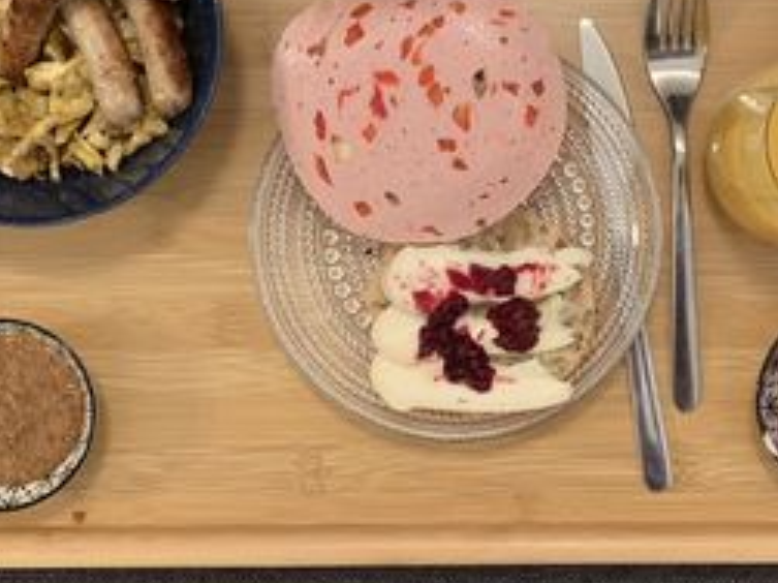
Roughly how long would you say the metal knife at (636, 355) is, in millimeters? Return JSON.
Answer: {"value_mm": 204}
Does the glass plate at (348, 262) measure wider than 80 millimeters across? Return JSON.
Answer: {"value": true}
